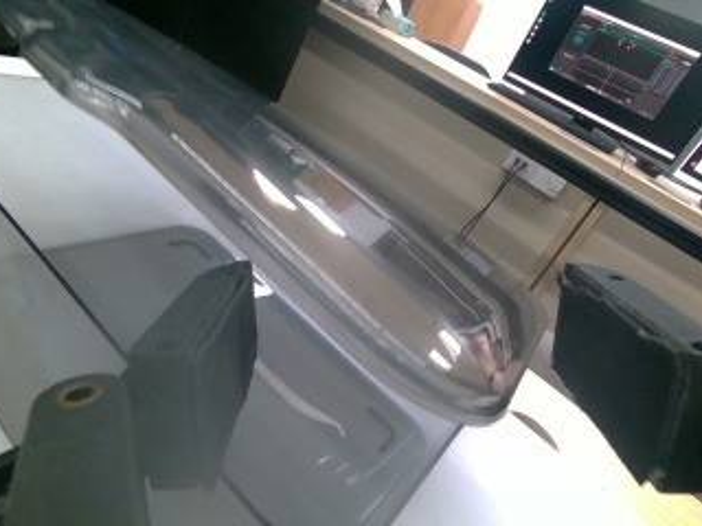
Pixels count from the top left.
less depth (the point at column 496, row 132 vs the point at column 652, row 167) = The point at column 496, row 132.
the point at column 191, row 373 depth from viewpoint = 64 mm.
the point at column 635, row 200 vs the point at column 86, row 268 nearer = The point at column 86, row 268.
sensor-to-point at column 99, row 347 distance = 121 mm.
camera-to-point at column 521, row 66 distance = 1584 mm.
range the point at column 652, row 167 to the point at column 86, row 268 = 1537 mm.
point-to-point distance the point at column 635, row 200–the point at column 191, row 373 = 998 mm.
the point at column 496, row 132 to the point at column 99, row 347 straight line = 965 mm.
